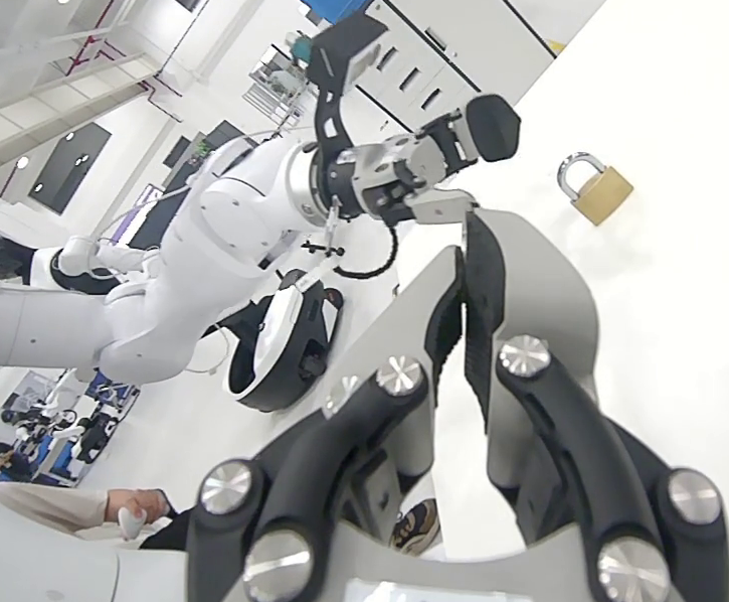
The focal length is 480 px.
The camera is separated from the spot at pixel column 184, row 36 by 18ft.
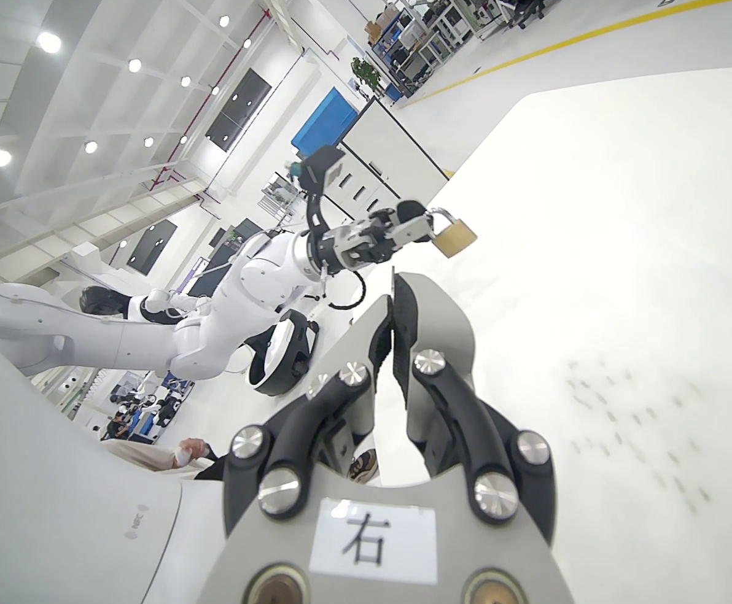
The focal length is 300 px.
The camera is separated from the spot at pixel column 90, row 178 by 13ft.
